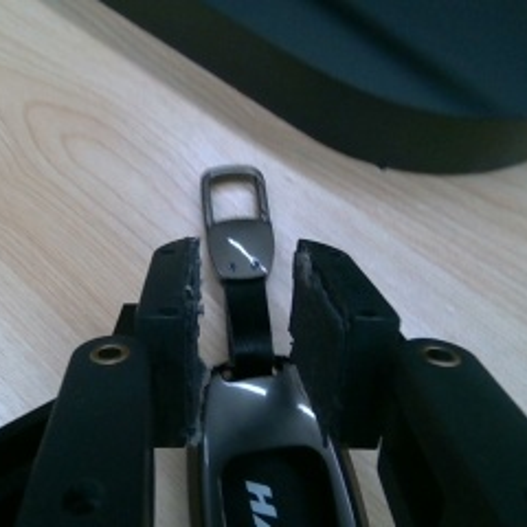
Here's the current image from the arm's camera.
Relative to the camera, the dark key fob sits at a depth of 10.2 cm.
The metal clasp has a width of 2.1 cm.
The distance from the camera to the metal clasp is 14.7 cm.
The estimated distance from the metal clasp at (238, 236) to the dark key fob at (271, 475) is 7.0 cm.
